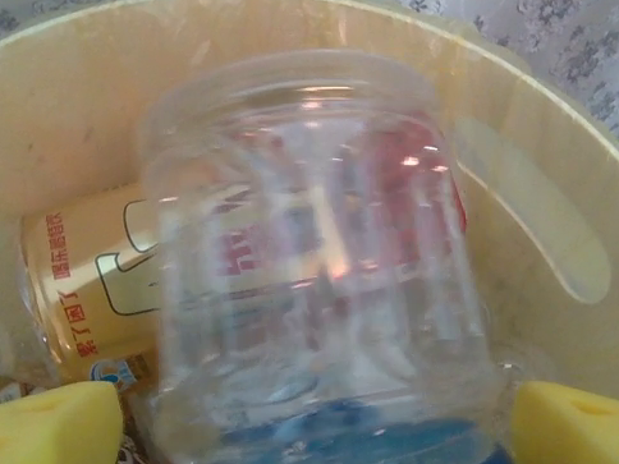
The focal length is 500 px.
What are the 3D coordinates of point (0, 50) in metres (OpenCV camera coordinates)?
(-0.103, -0.061, 0.165)

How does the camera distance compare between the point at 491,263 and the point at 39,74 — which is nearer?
the point at 39,74

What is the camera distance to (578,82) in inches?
15.87

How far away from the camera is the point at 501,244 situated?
0.221m

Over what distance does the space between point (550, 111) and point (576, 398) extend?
118 millimetres

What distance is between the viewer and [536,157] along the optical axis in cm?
18.3

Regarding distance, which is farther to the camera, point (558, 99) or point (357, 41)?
point (357, 41)

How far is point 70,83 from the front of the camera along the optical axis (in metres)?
0.186

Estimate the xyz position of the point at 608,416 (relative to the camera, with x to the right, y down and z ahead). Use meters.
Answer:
(0.044, 0.027, 0.075)

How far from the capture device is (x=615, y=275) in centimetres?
16.8

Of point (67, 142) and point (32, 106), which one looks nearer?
point (32, 106)

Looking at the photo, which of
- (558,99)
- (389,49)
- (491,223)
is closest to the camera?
(558,99)

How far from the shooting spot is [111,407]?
0.092m

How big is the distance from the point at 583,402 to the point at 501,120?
13.0 cm

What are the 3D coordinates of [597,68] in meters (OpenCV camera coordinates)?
(0.229, -0.130, 0.393)

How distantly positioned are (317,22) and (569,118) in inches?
3.81

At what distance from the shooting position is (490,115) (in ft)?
0.616

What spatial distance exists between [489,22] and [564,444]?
1.007 feet

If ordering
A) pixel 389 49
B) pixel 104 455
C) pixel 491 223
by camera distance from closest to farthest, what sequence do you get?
pixel 104 455
pixel 389 49
pixel 491 223

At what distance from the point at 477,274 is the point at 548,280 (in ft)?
0.134

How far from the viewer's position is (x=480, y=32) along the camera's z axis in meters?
0.325

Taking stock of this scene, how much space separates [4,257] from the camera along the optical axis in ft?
0.672

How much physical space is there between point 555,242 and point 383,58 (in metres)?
0.098
